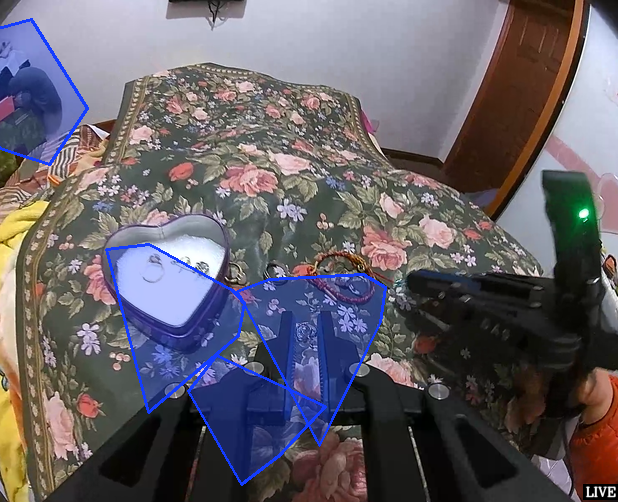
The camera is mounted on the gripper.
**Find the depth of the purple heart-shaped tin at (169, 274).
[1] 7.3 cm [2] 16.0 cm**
2

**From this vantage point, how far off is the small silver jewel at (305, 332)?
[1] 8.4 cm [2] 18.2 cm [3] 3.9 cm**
2

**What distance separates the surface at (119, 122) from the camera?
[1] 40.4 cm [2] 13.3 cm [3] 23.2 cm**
1

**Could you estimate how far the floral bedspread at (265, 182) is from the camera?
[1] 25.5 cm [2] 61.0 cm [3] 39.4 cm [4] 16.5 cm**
1

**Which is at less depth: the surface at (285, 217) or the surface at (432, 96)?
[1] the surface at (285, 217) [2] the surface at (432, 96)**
1

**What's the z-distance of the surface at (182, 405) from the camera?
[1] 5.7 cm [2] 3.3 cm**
1

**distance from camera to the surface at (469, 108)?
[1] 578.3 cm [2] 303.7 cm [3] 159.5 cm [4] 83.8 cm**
3

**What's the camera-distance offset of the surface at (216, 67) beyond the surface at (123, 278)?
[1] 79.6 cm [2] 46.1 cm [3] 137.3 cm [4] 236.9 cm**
2

